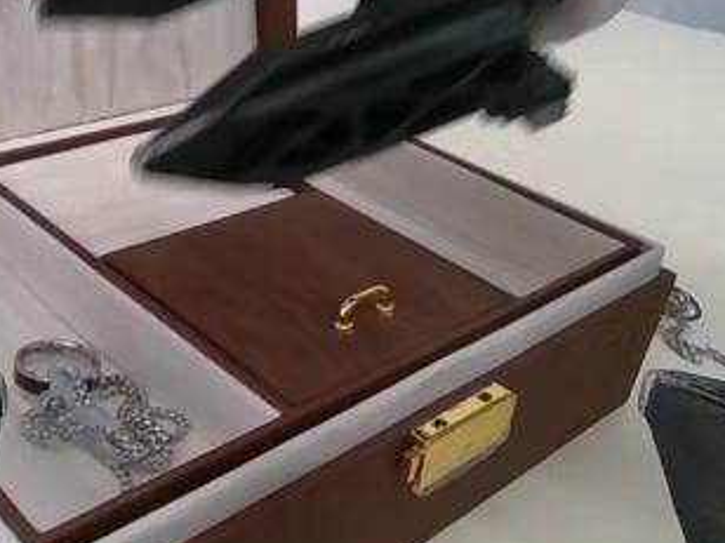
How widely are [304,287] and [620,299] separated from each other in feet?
0.320

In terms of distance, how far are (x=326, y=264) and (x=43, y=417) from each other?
0.085 meters

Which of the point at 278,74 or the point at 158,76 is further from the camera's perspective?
the point at 158,76

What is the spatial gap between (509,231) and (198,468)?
175mm

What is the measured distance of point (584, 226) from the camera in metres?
0.302

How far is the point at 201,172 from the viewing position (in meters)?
0.176

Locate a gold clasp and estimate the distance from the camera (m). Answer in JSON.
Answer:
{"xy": [457, 443], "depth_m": 0.222}

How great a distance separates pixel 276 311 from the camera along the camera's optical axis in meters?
0.228

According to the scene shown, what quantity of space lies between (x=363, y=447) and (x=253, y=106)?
8.1 centimetres

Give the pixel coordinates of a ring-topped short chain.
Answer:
(92,410)

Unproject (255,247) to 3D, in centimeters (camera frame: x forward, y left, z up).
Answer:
(25.6, 3.0, 0.6)

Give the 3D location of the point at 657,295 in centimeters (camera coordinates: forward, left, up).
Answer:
(29.3, -8.9, -0.8)

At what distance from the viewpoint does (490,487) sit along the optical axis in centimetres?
27.1

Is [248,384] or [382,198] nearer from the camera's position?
[248,384]

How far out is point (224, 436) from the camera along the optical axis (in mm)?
210

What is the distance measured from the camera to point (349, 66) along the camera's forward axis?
167mm

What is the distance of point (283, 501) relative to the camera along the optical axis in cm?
18.5

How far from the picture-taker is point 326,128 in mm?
176

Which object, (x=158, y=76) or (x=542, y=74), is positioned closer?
(x=542, y=74)

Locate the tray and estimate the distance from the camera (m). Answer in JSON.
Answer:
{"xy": [271, 278], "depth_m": 0.242}
